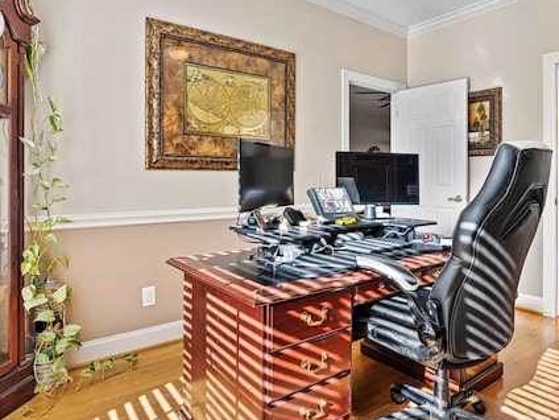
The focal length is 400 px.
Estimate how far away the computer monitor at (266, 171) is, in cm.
207.0
